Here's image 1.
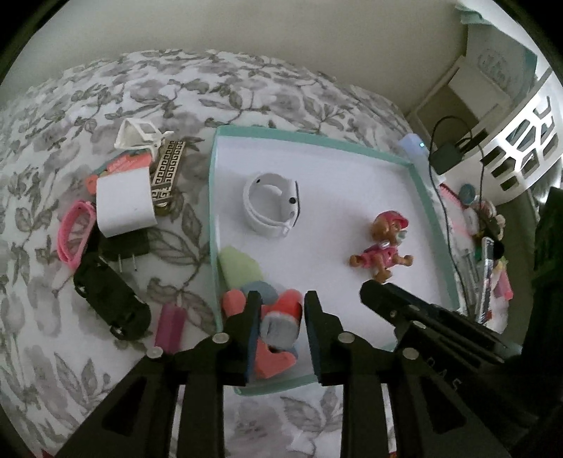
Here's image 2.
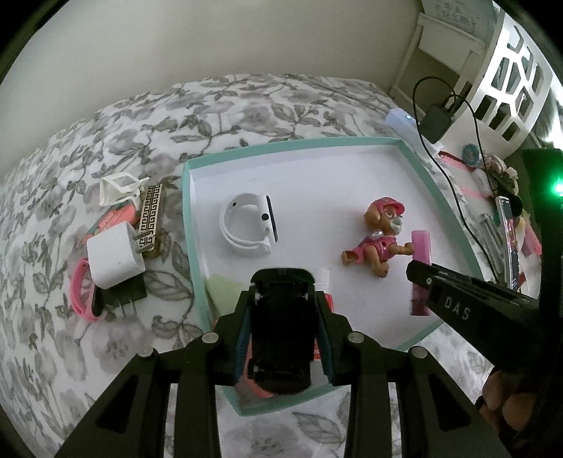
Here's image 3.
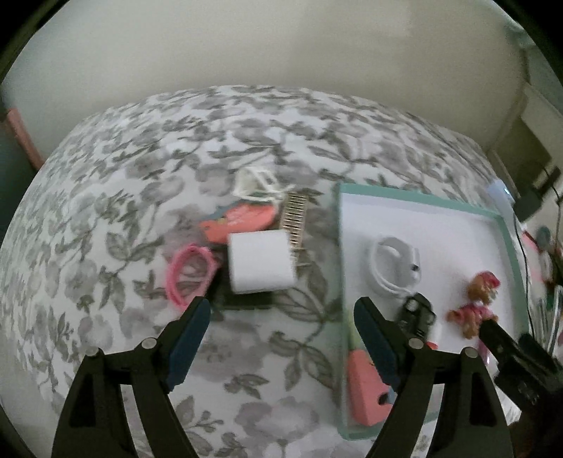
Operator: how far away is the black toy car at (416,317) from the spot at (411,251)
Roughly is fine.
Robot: 2 inches or so.
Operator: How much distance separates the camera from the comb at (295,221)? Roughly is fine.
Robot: Maybe 8 inches.
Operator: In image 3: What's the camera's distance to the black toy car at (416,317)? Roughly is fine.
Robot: Around 6 inches.
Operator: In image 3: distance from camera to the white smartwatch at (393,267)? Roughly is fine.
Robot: That's 8 inches.
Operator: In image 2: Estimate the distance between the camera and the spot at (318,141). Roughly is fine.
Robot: I'd say 9 inches.
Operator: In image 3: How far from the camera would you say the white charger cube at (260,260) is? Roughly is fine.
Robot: Close to 6 inches.
